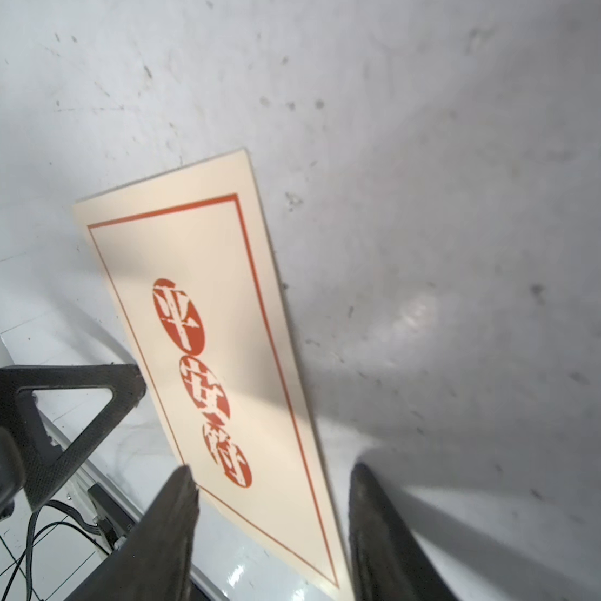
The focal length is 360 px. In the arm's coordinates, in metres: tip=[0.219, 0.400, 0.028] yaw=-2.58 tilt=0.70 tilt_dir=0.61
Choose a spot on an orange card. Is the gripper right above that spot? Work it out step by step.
Orange card: at (173, 230)
Where the gripper would land: (304, 448)
Offset right in the picture ≈ -0.048 m
Offset up in the picture ≈ 0.050 m
Picture right, in the arm's axes = (cos(yaw), sin(yaw)) = (cos(-2.58), sin(-2.58)) = (-0.846, -0.533)
Picture up, in the arm's axes = (-sin(yaw), cos(yaw)) = (0.533, -0.846)
Move = offset right × picture right + offset up × picture up = -0.048 × (-0.846, -0.533) + 0.050 × (0.533, -0.846) = (0.067, -0.017) m
New position = tip + move = (0.219, 0.400) + (0.067, -0.017) = (0.286, 0.383) m
Length of the move = √(0.067² + (-0.017)²) = 0.069 m
Lined up (within 0.02 m)? 0.069 ≥ 0.02, so no
